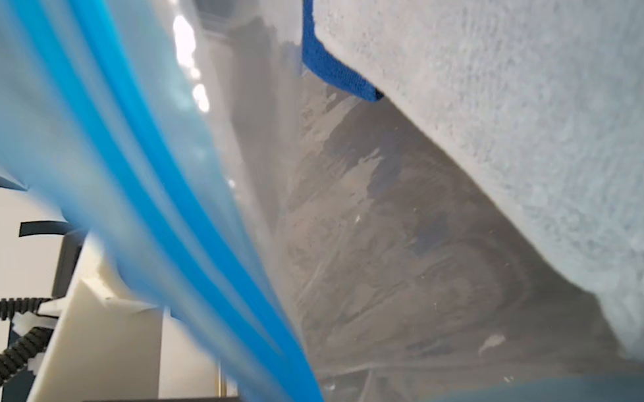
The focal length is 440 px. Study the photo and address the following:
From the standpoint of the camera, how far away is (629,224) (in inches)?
3.12

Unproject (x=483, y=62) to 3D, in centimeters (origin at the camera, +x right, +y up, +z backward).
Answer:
(3.7, 2.9, -10.6)

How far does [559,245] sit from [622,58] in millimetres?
35

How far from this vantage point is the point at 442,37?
0.118 meters

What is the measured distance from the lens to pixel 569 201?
0.089 meters

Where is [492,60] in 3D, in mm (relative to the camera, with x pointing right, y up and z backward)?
(38, 28, -103)

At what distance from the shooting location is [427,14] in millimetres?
122

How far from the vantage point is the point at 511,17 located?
3.77 inches

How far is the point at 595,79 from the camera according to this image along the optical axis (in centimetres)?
8.1

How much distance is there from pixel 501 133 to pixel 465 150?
0.015 meters

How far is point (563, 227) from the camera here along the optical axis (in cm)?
9.1

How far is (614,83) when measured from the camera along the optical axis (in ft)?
0.258

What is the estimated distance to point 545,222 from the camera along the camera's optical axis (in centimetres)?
9.5

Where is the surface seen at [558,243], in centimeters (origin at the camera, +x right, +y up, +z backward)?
(5.1, -0.9, -9.3)
